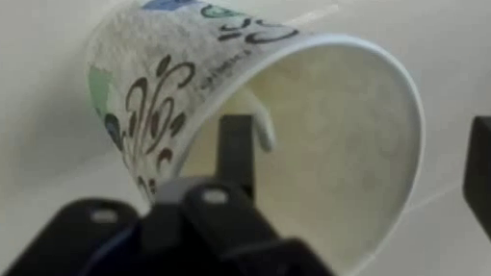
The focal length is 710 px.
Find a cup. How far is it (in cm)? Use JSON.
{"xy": [192, 62], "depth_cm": 20.3}
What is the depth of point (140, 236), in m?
0.117
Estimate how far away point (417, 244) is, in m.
0.423
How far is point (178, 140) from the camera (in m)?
0.184
